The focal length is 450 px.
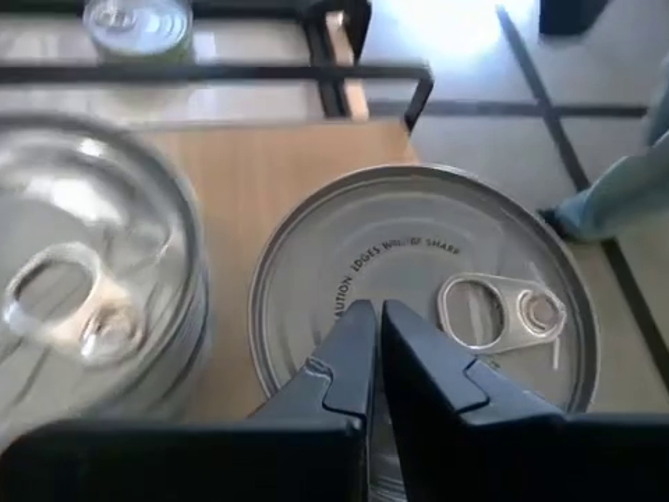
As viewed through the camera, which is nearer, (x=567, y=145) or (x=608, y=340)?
(x=608, y=340)

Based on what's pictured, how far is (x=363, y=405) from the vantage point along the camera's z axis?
0.061m

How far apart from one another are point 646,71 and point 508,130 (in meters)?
0.816

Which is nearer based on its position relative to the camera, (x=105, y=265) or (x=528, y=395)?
(x=528, y=395)

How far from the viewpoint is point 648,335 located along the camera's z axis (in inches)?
51.27

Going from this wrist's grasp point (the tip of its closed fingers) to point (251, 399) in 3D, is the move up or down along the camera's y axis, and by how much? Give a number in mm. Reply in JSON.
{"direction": "down", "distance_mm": 31}

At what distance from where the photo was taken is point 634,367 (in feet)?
4.100

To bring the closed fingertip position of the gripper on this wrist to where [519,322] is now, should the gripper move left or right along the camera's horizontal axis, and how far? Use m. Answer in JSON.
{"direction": "right", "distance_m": 0.034}

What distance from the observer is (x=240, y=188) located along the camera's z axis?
18.5cm

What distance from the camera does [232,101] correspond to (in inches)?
15.55

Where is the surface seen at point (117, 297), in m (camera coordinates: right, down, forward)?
(-0.046, 0.010, 0.097)

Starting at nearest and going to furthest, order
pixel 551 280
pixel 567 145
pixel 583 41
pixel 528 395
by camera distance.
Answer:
pixel 528 395 → pixel 551 280 → pixel 567 145 → pixel 583 41

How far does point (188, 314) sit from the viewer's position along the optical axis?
0.103 meters

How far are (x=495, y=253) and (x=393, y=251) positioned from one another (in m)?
0.028

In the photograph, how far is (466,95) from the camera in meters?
1.586

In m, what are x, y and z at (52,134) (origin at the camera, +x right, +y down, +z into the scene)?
(-0.069, -0.028, 0.111)

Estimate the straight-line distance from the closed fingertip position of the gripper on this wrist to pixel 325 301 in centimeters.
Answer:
1.7

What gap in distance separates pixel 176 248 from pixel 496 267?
0.270 feet

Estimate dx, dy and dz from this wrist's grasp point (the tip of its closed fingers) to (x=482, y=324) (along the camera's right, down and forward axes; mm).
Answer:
(25, 0, 6)

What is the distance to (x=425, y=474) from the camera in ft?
0.247

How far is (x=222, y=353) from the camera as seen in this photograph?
0.157 meters

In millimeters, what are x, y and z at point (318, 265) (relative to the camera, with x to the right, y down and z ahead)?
(-4, 4, 118)

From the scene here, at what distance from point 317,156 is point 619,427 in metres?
0.176

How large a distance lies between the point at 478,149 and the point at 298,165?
140.9 centimetres

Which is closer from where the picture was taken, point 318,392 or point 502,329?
point 318,392

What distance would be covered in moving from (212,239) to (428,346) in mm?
115

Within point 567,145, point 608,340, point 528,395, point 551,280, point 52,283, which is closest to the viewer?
point 528,395
